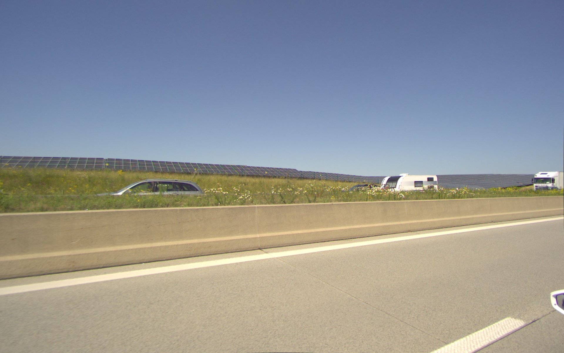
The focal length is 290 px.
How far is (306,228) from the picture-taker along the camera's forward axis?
694cm

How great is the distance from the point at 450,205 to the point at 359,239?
16.8ft

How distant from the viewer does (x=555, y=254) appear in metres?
6.00

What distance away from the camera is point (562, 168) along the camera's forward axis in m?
51.0

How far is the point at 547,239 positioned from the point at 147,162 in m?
49.3

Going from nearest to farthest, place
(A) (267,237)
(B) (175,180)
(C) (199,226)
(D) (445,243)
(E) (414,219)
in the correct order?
(C) (199,226), (A) (267,237), (D) (445,243), (E) (414,219), (B) (175,180)

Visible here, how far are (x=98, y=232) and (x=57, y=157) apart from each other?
4736cm

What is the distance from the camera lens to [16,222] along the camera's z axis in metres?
4.33

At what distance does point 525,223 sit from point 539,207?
15.8ft

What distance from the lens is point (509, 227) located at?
928 centimetres

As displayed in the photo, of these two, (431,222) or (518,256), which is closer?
(518,256)

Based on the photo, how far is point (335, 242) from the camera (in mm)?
6804

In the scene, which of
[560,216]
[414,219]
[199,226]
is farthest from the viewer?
[560,216]

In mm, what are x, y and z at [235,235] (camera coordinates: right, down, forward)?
(-1005, 1135, 6004)

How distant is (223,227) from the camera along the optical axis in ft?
19.5

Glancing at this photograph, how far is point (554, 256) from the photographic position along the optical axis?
5.90 metres

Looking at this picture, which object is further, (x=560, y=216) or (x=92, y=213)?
(x=560, y=216)

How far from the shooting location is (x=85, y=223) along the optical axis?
4.78 metres

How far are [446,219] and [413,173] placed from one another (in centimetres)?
2116

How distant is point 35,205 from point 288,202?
202 inches

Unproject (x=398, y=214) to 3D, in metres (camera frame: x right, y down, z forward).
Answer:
(3.43, 1.04, 8.71)

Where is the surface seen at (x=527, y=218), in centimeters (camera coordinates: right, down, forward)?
(999, 155, 1186)

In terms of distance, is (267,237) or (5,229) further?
(267,237)
